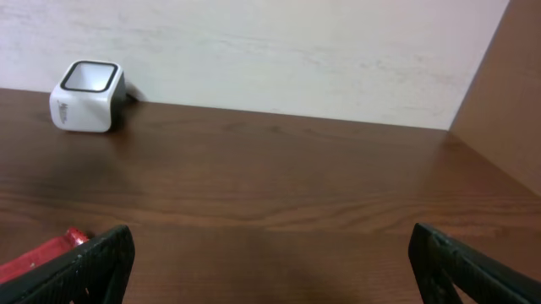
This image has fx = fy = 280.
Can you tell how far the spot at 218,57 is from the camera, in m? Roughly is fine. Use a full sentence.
The spot at 218,57 sits 0.55 m from the camera.
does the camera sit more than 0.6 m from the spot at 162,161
No
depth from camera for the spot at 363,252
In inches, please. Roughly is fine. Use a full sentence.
The spot at 363,252 has a depth from the camera of 12 in.
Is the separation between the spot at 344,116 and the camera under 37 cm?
No
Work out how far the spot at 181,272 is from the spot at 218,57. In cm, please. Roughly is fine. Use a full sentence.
The estimated distance from the spot at 218,57 to the spot at 181,272 is 42 cm.
